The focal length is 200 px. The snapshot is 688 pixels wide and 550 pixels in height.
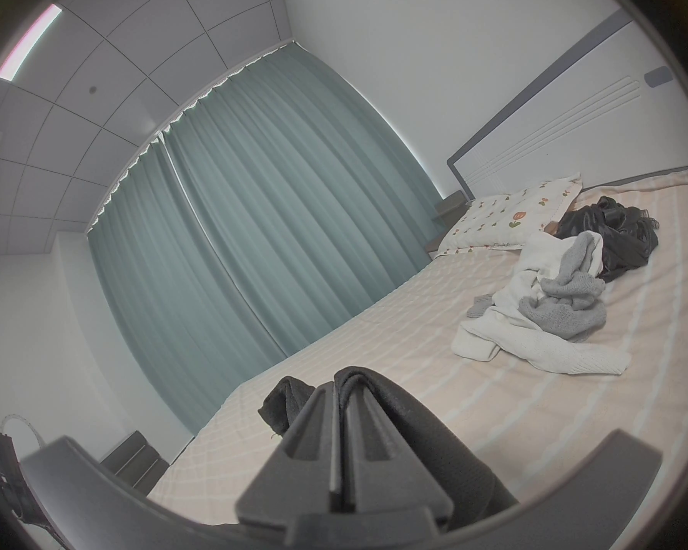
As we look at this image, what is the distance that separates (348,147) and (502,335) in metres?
1.583

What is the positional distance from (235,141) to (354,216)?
1202mm

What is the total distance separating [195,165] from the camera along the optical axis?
52.69 inches

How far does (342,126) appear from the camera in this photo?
1385 millimetres

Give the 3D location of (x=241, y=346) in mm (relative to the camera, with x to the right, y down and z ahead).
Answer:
(-822, 574, 1434)

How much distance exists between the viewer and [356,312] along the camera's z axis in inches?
57.51

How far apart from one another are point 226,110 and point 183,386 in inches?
105.40

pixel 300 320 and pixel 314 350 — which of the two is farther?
pixel 300 320

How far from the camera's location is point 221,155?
1347 millimetres

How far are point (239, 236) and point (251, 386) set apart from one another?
1065mm

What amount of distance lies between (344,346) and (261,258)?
959mm

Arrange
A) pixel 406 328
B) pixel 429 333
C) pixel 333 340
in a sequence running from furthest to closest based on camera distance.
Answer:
pixel 333 340 > pixel 406 328 > pixel 429 333

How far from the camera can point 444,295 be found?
2.141 ft

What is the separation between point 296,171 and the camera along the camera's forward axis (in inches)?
54.58

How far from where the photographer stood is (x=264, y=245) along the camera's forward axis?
4.611ft

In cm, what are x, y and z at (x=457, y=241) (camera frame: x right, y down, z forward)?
(56.6, -17.0, 90.9)

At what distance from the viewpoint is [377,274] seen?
4.768ft

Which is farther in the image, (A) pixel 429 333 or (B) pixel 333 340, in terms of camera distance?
(B) pixel 333 340

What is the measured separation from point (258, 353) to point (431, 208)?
180.8 centimetres

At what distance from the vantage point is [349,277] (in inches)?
56.90

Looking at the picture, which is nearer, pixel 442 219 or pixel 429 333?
pixel 429 333

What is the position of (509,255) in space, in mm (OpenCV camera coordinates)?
(542, -67, 539)

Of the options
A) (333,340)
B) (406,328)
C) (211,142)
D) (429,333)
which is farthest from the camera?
(211,142)
